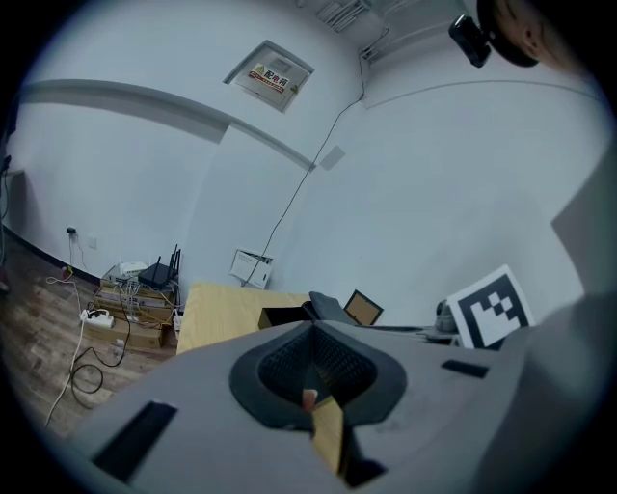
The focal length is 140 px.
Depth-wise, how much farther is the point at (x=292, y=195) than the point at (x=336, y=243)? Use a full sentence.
The front-to-back separation from the point at (x=336, y=243) back to the point at (x=292, y=195) is 25.9 cm.

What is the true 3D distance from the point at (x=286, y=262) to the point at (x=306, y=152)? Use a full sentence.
A string stretched from the point at (x=286, y=262) to the point at (x=306, y=152) would measure 80.9 cm.

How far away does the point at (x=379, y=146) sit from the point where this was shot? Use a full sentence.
Seen from the camera, the point at (x=379, y=146) lies at a depth of 70.0 cm.

